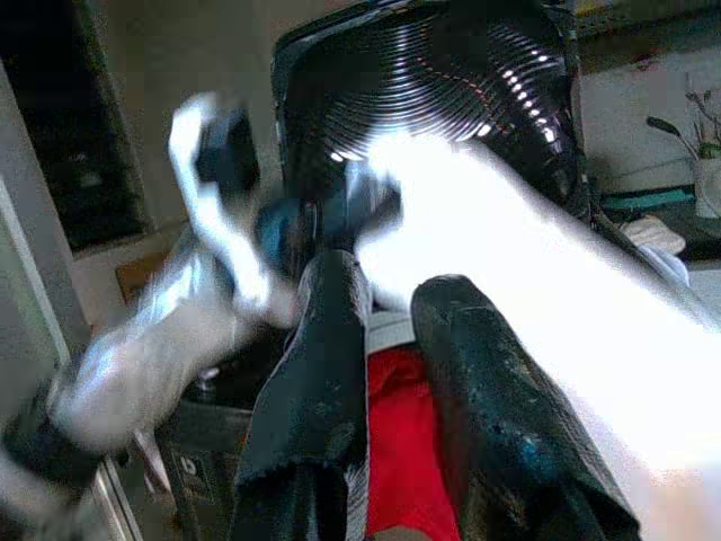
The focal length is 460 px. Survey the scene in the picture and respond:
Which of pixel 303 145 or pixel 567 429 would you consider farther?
pixel 303 145

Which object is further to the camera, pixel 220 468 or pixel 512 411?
pixel 220 468

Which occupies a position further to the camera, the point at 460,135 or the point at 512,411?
the point at 460,135

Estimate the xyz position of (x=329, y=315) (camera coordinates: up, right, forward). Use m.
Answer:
(-0.008, -0.005, 0.075)

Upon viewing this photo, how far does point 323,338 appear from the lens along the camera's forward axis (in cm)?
6.9

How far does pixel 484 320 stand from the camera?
0.07 m

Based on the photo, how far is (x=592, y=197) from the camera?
68.6cm

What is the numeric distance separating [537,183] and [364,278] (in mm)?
647

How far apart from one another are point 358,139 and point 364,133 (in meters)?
0.01

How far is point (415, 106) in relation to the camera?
686 millimetres

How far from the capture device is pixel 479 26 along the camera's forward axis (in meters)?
0.66

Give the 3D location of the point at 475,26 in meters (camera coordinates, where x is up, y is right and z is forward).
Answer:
(0.346, 0.167, 0.656)

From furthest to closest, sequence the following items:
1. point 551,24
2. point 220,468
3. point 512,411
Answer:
point 551,24, point 220,468, point 512,411

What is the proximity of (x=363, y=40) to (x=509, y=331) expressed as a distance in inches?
28.66

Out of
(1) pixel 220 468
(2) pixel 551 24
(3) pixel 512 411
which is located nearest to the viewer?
(3) pixel 512 411

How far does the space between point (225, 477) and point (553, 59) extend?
26.89 inches

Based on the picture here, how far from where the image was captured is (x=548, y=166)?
0.67 meters

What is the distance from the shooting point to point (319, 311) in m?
0.08

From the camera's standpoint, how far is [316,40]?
0.73m

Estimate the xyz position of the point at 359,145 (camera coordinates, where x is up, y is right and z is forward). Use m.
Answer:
(0.187, -0.001, 0.711)

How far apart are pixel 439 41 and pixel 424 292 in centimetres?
67.9

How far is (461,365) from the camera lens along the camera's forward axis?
0.07m

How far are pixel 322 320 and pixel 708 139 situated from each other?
163.0 centimetres
